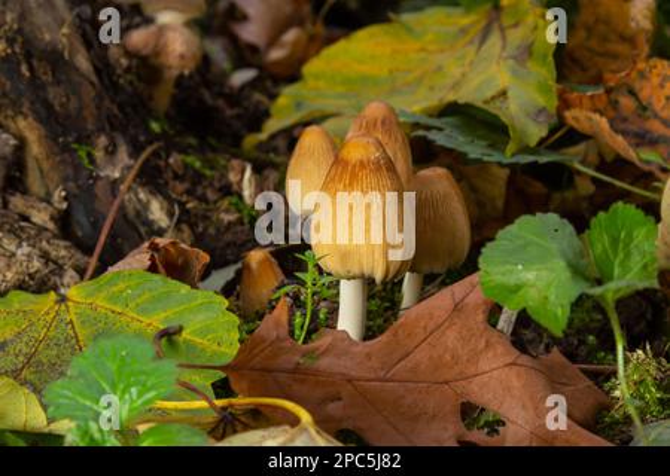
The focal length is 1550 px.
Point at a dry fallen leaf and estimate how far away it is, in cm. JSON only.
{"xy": [420, 377], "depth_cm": 43.3}
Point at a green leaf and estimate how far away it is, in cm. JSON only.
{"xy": [478, 140], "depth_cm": 56.2}
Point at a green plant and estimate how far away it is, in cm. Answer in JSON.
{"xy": [575, 271], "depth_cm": 41.9}
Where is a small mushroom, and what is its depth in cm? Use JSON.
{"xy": [359, 226], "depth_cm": 44.7}
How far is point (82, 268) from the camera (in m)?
0.536
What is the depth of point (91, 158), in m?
0.575
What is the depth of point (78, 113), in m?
0.577
